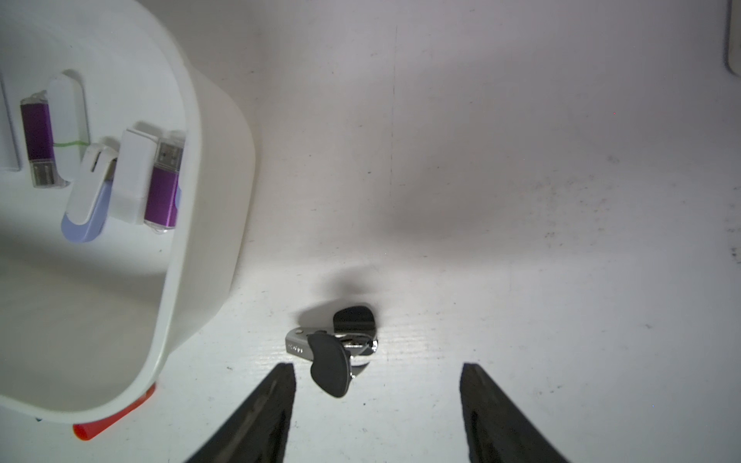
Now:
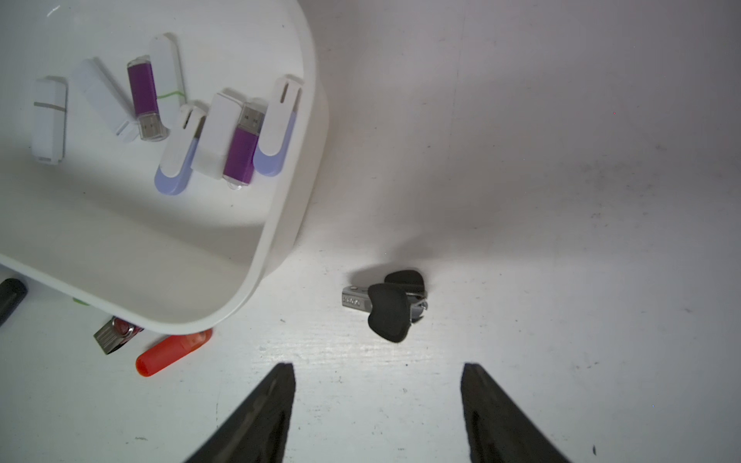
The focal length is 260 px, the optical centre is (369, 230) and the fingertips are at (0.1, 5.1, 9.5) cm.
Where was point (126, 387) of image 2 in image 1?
[69, 450]
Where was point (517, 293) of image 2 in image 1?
[474, 322]
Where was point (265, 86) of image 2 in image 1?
[179, 118]
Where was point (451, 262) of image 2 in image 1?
[403, 295]
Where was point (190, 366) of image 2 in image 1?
[136, 423]
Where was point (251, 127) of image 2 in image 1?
[169, 165]
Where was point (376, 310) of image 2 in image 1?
[317, 363]
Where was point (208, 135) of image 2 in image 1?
[121, 177]
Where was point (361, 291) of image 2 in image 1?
[305, 337]
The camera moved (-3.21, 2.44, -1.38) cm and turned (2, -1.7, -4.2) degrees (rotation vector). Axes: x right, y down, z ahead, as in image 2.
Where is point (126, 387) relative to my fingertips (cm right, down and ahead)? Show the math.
Same point in image 1: (69, 450)
Lens distortion: small
Corrected for the turn = (69, 450) rotated by (-2, 1.7, 4.2) degrees = (63, 436)
Parallax in x = 63 − 126 = -63 px
Pixels from centre = 63 − 369 = -306 px
Depth = (focal length × move right − pixels from centre × move ahead) / parallax = (260 × (-3.21) − (-306) × (-1.38)) / (-63) = (-834.6 − 422.28) / (-63) = -1256.88 / (-63) = 20.0 cm
Right of the camera ≈ -18.8 cm
Down from the camera ≈ 11.3 cm
Offset = (right, down, depth) − fingertips = (-18.8, 11.3, 20.0) − (0.1, 5.1, 9.5) = (-18.9, 6.2, 10.5) cm
If I closed now, would that point be between the fingertips? no
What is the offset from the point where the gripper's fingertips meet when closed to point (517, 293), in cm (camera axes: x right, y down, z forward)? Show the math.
Same point in image 1: (474, 322)
Lens distortion: small
Corrected for the turn = (474, 322) rotated by (-2, 1.7, 4.2) degrees = (477, 342)
Parallax in y = 342 − 293 = 49 px
Pixels from centre = 342 − 230 = 112 px
Depth = (focal length × move down − pixels from centre × move ahead) / parallax = (260 × 2.44 − 112 × (-1.38)) / 49 = (634.4 − (-154.56)) / 49 = 788.96 / 49 = 16.1 cm
Right of the camera ≈ 9.2 cm
Down from the camera ≈ 3.6 cm
Offset = (right, down, depth) − fingertips = (9.2, 3.6, 16.1) − (0.1, 5.1, 9.5) = (9.1, -1.5, 6.6) cm
If I closed now, would that point be between the fingertips? no
